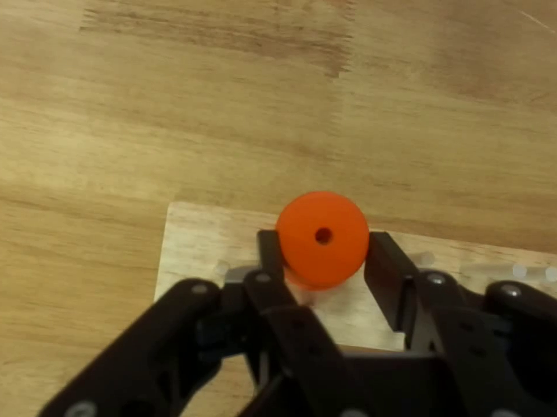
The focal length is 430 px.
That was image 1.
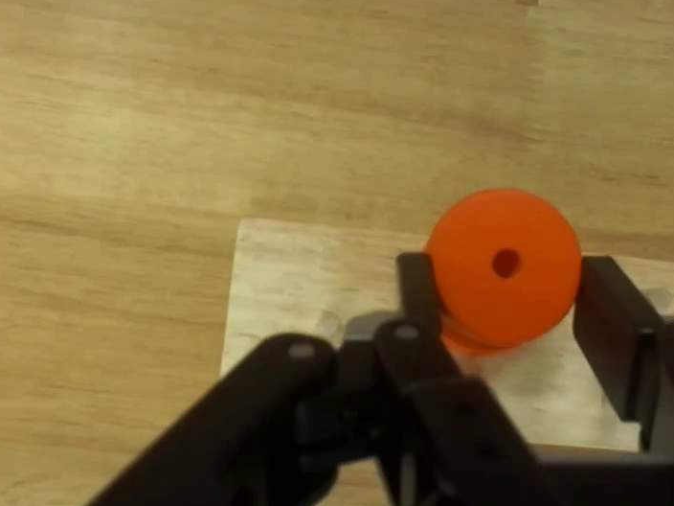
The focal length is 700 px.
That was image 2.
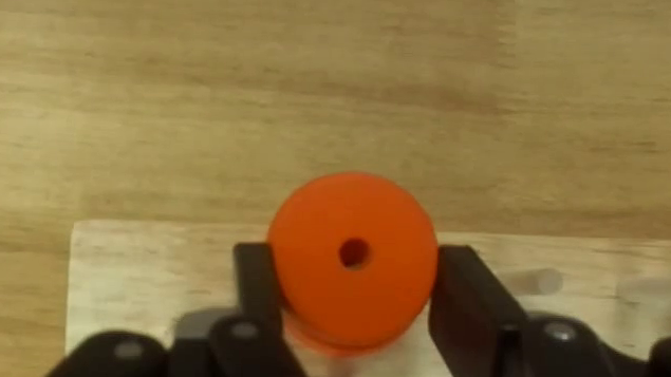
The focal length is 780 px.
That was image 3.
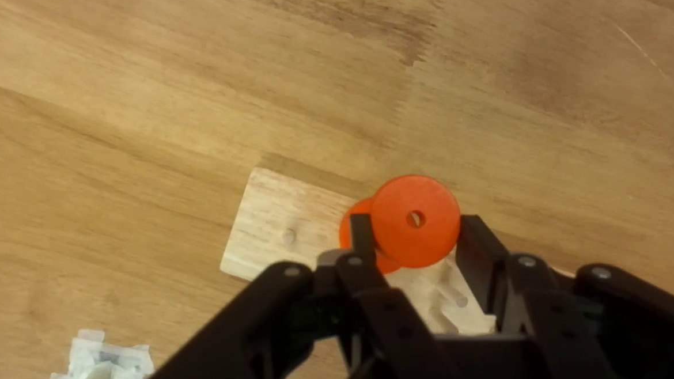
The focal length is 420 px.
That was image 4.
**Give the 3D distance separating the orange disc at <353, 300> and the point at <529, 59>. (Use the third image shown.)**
about 10.2 centimetres

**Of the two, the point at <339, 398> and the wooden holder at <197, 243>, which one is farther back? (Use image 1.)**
the wooden holder at <197, 243>

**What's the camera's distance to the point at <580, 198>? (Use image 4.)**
about 22.7 centimetres

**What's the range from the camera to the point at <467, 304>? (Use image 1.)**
about 11.8 centimetres

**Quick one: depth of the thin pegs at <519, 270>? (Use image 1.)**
about 20.9 centimetres

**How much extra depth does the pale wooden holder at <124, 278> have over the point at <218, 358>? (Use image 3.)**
about 7.7 centimetres

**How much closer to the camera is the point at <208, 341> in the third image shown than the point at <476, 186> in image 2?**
8.7 centimetres

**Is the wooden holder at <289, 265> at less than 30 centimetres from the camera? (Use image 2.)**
yep

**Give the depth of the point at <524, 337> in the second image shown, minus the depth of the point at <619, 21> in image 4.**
-7.0 centimetres

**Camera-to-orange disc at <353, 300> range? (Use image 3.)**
about 16.1 centimetres

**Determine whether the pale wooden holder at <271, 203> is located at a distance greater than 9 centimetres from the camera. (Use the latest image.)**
yep

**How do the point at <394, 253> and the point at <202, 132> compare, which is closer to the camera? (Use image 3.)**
the point at <394, 253>

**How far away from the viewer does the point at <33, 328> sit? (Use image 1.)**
about 17.8 centimetres

